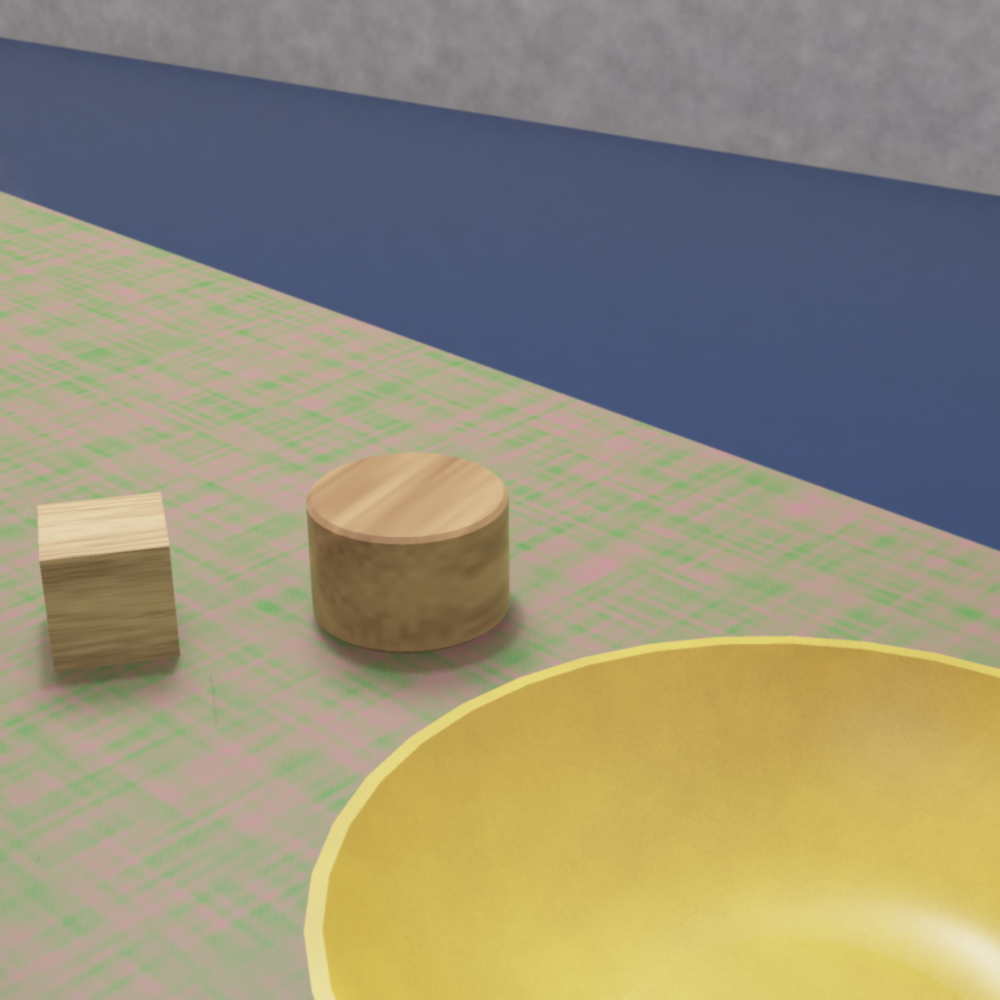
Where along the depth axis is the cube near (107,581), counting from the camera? 45.9 cm
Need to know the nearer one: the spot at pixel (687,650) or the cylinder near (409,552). the spot at pixel (687,650)
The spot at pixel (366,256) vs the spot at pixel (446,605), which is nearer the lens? the spot at pixel (446,605)
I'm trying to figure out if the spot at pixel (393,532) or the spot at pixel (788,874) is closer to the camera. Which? the spot at pixel (788,874)
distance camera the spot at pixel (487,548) 46.9 cm
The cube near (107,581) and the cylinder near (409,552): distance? 7.4 cm
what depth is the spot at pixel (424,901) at 34.5 cm
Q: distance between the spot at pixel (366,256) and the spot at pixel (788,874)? 306.4 cm
